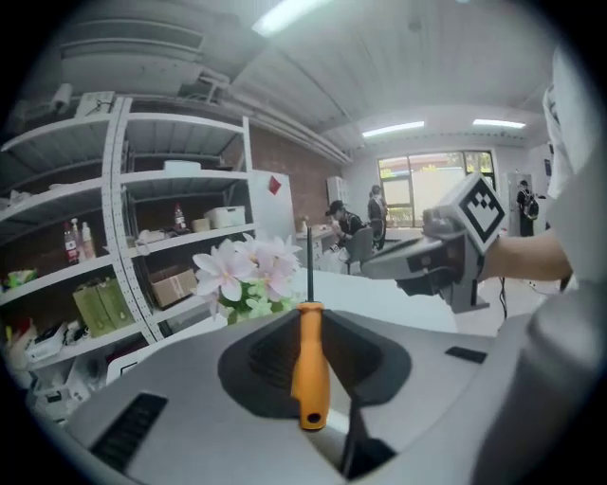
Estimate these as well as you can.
| Distance (pixel (350,190), the screwdriver located at (310,365)) | 16 feet |
| pixel (302,154) z-depth | 9 feet |
| 3D distance between pixel (323,235) and pixel (430,259) | 7 feet |
